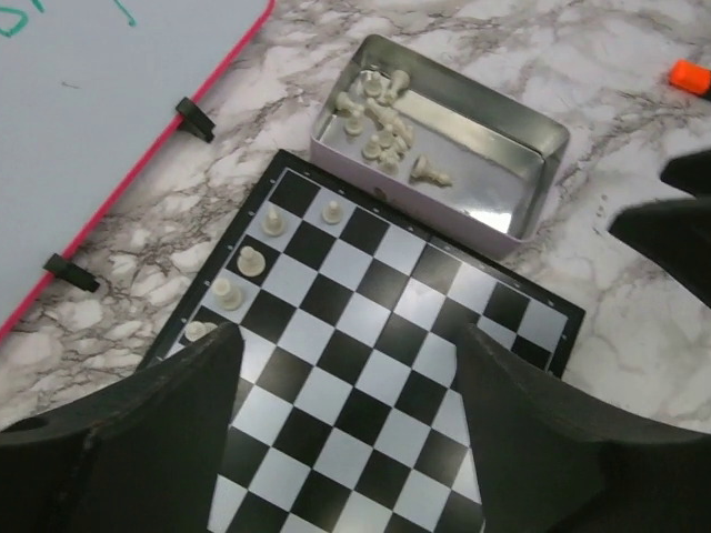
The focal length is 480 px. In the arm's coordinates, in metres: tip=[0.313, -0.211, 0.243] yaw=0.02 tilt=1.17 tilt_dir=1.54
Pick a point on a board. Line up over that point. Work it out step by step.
Board: at (348, 454)
Going straight down, the gripper lands at: (320, 382)
Gap right in the picture: about 0.021 m
Gap up in the picture: about -0.049 m
Picture right, in the arm's axes = (cos(yaw), sin(yaw)) = (cos(0.02), sin(0.02)) = (1.000, 0.020)
Picture up, in the arm's axes = (-sin(yaw), cos(yaw)) = (-0.020, 1.000)
Move = gap right * picture right + gap up * picture up = 0.021 * (1.000, 0.020) + (-0.049) * (-0.020, 1.000) = (0.022, -0.049) m
Target = tip + move = (0.313, -0.211) + (0.022, -0.049) = (0.335, -0.260) m
Distance to move = sqrt(0.022^2 + (-0.049)^2) = 0.054 m
Lined up to begin with (within 0.02 m)? 0.054 >= 0.02, so no
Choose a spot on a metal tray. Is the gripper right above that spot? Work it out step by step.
Metal tray: at (489, 141)
Going straight down, the gripper lands at: (320, 382)
Gap right in the picture: about 0.146 m
Gap up in the picture: about 0.214 m
Picture right, in the arm's axes = (cos(yaw), sin(yaw)) = (cos(0.02), sin(0.02)) = (1.000, 0.020)
Picture up, in the arm's axes = (-sin(yaw), cos(yaw)) = (-0.020, 1.000)
Move = gap right * picture right + gap up * picture up = 0.146 * (1.000, 0.020) + 0.214 * (-0.020, 1.000) = (0.142, 0.217) m
Target = tip + move = (0.313, -0.211) + (0.142, 0.217) = (0.455, 0.006) m
Distance to move = sqrt(0.142^2 + 0.217^2) = 0.259 m
Lined up (within 0.02 m)? 0.259 >= 0.02, so no
